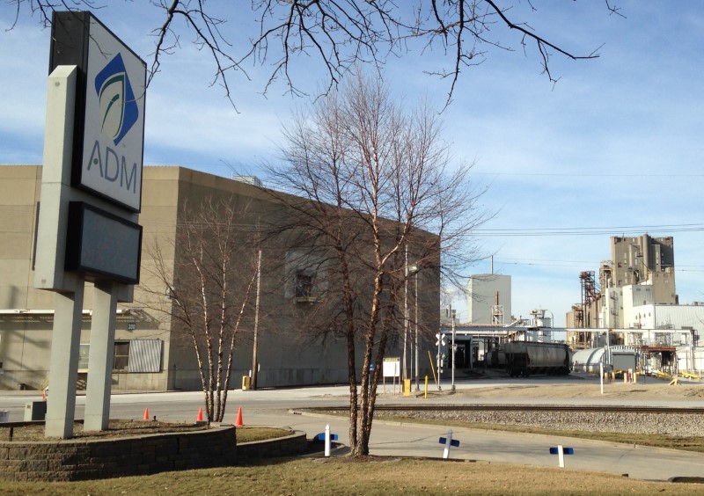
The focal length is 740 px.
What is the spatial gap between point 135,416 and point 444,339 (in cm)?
2340

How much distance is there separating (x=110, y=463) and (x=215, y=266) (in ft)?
32.2

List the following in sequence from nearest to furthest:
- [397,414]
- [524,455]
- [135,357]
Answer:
1. [524,455]
2. [397,414]
3. [135,357]

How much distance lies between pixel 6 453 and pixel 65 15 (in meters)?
7.34

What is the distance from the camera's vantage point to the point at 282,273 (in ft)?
55.0

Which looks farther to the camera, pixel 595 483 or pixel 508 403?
pixel 508 403

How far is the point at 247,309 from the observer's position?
2203 cm

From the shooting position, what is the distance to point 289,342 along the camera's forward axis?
2046 inches

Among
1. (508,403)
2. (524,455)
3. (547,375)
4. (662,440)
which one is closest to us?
(524,455)

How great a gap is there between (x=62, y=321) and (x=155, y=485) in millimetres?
3978

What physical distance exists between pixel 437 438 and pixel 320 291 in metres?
7.73

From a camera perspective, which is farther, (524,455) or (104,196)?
(524,455)

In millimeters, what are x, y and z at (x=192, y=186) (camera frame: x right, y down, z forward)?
(-10062, -3853, 46562)

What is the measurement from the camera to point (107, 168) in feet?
44.2

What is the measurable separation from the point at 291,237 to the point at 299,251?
346 millimetres

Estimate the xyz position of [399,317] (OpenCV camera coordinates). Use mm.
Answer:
(980, 1438, 15391)

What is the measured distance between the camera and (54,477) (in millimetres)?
10531

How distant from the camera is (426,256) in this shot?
1488cm

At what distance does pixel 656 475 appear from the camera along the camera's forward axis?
14.8m

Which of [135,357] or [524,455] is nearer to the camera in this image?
[524,455]

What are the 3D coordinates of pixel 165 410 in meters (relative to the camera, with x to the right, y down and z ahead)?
(-7.62, 6.61, 30.11)

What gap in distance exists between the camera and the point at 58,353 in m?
12.4

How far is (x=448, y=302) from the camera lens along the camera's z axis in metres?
16.2
